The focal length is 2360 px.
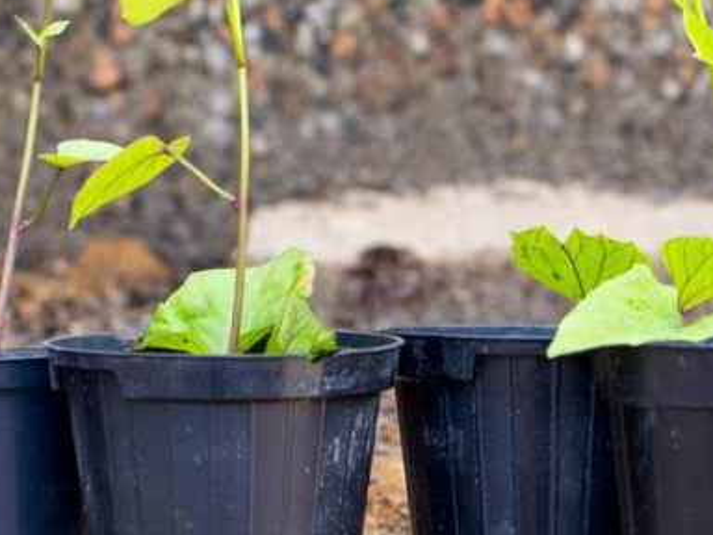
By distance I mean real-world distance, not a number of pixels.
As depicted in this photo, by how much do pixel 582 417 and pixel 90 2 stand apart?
2.14m

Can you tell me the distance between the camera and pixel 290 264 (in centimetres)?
217

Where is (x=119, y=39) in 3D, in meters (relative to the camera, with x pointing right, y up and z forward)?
(-0.41, 0.40, 4.11)

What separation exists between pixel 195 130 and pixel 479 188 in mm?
504

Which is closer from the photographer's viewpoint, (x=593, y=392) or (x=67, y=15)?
(x=593, y=392)

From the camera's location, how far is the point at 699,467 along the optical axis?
1988 mm

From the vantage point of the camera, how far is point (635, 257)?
2.20 metres

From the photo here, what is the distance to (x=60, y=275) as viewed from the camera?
13.6 feet

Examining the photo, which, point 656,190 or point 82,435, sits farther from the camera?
point 656,190

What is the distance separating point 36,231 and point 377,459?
1105 millimetres

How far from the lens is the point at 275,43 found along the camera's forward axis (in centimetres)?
407

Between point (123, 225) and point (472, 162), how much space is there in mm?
621

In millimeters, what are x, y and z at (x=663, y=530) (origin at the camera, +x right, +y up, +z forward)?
(259, -222, 2013)

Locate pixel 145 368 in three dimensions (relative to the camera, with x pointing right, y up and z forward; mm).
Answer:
(-181, -87, 2030)

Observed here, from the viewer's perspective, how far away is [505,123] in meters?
4.06

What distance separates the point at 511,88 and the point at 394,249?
1.22 feet

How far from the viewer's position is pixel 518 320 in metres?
3.89

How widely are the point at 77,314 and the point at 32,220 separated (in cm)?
166

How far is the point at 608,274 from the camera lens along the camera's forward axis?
2.23 metres

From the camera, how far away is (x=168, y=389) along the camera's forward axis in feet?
6.66

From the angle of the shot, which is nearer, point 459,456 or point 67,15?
point 459,456
